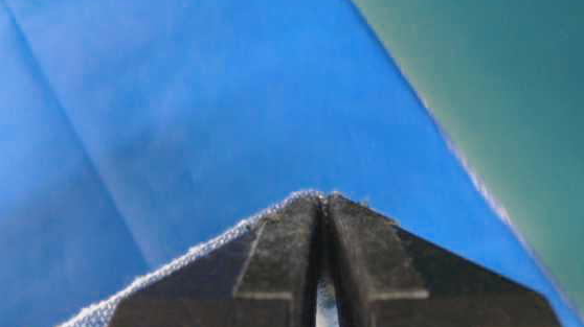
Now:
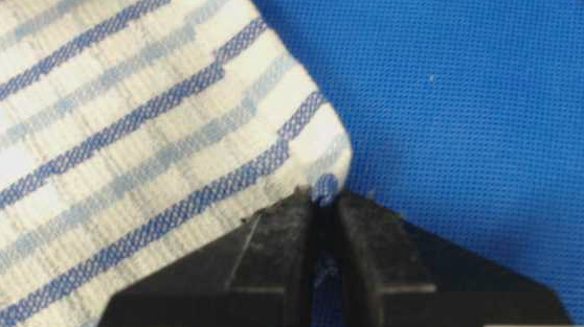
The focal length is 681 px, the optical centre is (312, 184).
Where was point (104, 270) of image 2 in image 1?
moved
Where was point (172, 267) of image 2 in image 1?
on the gripper
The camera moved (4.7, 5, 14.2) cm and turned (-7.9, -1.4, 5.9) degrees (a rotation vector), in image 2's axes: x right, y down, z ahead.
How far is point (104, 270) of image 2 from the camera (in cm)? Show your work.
Match in image 1: it moved, so can't triangulate
Depth by eye ≈ 9.9 cm
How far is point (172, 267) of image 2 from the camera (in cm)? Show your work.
Match in image 1: it moves with the camera, so can't triangulate
Depth by eye ≈ 10.5 cm
